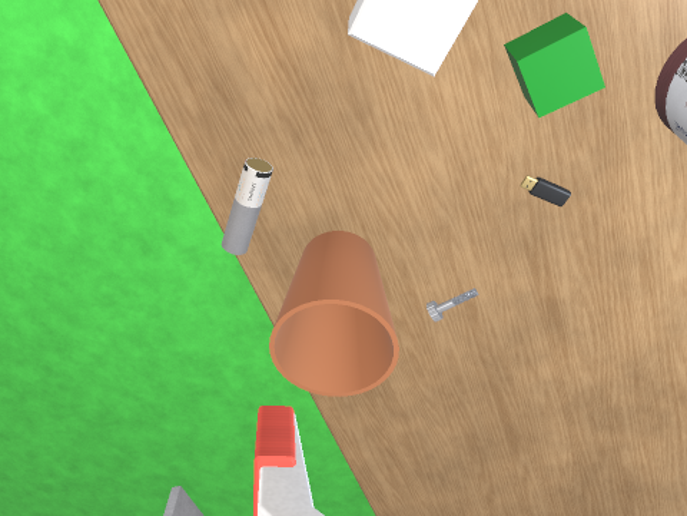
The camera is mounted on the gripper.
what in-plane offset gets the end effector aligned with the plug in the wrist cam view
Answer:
191 millimeters right, then 16 millimeters up.
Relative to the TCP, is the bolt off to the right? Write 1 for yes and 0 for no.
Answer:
1
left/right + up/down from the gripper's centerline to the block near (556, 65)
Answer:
167 millimeters right, then 84 millimeters up.
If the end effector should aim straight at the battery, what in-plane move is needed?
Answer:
8 millimeters right, then 5 millimeters up.
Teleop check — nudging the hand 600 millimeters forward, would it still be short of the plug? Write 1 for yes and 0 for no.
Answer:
0
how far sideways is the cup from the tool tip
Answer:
65 millimeters right.
